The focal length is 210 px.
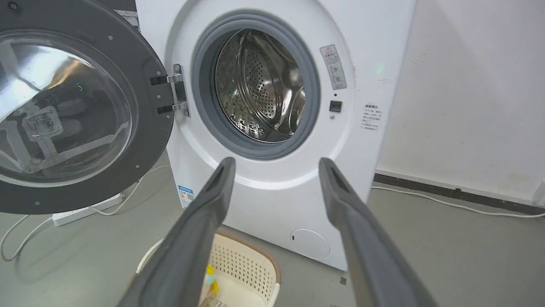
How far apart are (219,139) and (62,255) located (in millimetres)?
659

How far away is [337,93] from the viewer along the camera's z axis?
1.317 feet

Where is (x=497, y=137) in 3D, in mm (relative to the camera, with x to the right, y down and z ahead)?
(821, -46, 720)

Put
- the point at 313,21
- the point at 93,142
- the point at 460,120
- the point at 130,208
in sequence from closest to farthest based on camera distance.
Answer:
the point at 313,21 → the point at 93,142 → the point at 460,120 → the point at 130,208

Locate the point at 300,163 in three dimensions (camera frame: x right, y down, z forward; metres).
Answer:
(0.070, 0.029, 0.501)

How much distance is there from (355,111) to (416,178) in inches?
28.69

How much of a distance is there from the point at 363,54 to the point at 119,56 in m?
0.487

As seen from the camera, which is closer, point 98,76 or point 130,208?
point 98,76

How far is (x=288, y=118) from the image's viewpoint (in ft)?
2.903

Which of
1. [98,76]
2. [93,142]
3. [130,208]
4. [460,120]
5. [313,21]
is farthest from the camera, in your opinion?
[130,208]

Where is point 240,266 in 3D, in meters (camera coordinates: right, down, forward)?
(-0.080, 0.305, 0.548)

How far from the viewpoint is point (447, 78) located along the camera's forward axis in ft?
2.345

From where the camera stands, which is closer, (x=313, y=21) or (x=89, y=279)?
(x=313, y=21)

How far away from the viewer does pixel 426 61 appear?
2.360 ft

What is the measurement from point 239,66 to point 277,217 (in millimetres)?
495

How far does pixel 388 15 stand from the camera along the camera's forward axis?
0.306m

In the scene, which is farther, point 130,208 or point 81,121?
point 130,208

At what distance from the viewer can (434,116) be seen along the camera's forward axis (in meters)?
0.779

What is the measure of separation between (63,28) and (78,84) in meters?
0.102

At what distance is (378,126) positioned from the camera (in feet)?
1.233

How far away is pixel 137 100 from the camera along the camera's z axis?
19.06 inches

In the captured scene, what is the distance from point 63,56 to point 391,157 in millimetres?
1079

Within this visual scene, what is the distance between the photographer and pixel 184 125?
0.612 metres
